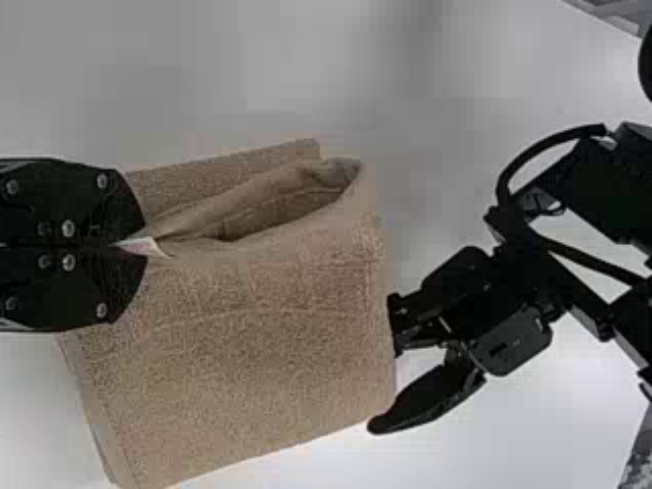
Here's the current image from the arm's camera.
**From this vantage point, how far off is pixel (583, 84)?**
41.4 centimetres.

**So how far away from us is pixel (534, 251) in this picture?**
27.9 centimetres.

**What's the z-distance of pixel (206, 98) from the camera?**
27.0 centimetres.

